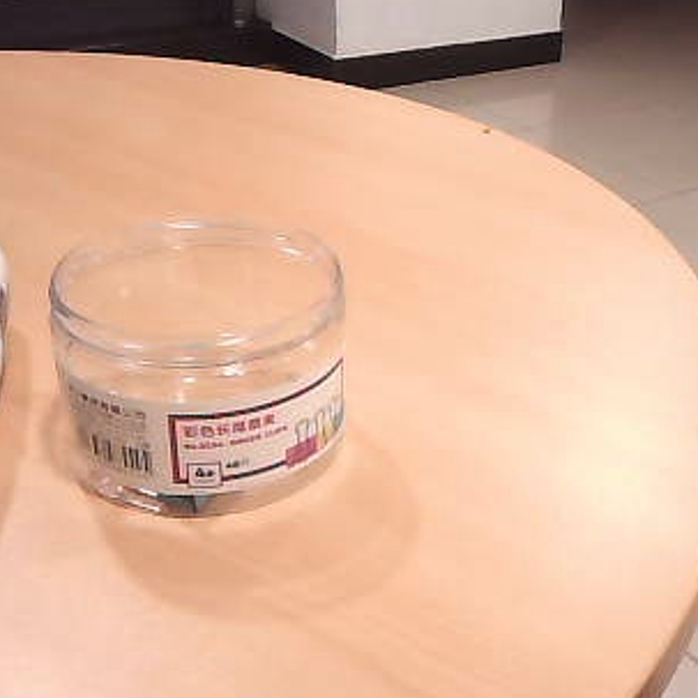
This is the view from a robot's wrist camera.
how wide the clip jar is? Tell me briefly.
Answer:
The clip jar: about 91 mm.
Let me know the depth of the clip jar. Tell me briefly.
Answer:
Roughly 335 mm.
